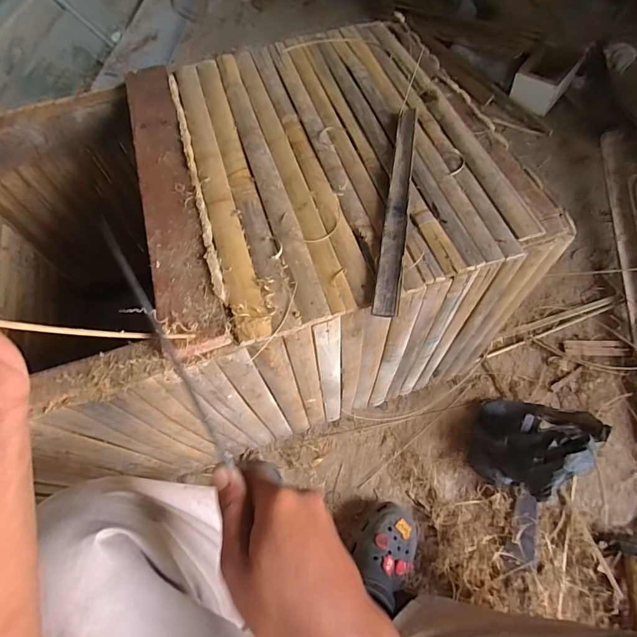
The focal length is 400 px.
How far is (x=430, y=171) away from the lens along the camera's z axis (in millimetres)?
443

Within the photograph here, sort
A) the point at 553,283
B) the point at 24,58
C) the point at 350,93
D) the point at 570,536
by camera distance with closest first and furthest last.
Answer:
1. the point at 350,93
2. the point at 570,536
3. the point at 553,283
4. the point at 24,58

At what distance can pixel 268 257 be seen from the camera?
15.93 inches

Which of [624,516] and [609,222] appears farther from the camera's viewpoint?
[609,222]

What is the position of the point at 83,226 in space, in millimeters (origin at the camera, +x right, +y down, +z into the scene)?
(-448, -176, 753)

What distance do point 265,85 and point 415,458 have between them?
65.3 cm

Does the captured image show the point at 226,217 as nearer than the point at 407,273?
No

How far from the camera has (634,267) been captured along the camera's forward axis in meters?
0.877

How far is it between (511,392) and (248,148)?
0.654 meters

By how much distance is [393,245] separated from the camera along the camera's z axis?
394mm

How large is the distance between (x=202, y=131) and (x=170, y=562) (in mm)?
467

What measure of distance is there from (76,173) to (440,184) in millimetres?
610

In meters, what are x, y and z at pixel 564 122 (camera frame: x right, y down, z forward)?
(0.712, -0.566, 1.145)

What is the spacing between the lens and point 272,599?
21.6cm

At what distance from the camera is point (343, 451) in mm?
727

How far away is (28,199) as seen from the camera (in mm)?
672

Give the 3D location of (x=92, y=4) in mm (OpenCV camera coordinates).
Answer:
(-785, -1089, 1373)

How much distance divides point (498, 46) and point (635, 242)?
0.778 m

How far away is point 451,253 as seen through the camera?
392mm

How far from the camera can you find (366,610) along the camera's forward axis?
23.0 centimetres

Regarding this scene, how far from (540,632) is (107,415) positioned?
550 millimetres

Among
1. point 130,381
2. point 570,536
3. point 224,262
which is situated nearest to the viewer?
point 130,381

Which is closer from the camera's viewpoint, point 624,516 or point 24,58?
point 624,516
